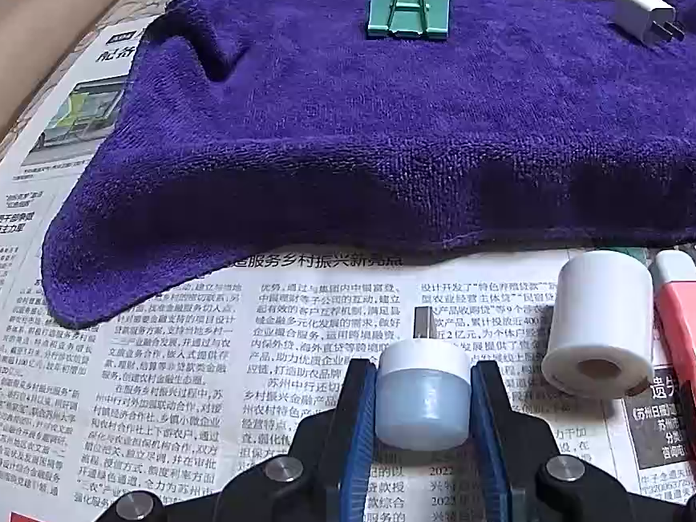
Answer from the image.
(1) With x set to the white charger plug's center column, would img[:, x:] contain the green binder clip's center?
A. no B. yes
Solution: A
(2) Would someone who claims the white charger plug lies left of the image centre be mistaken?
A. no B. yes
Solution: B
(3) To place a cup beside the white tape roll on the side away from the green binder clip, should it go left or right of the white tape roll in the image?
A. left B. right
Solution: B
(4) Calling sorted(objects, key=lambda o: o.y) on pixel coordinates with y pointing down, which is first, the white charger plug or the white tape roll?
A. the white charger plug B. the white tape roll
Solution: A
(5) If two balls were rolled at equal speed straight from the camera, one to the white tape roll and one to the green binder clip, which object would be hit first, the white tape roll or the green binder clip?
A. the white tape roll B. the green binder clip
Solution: A
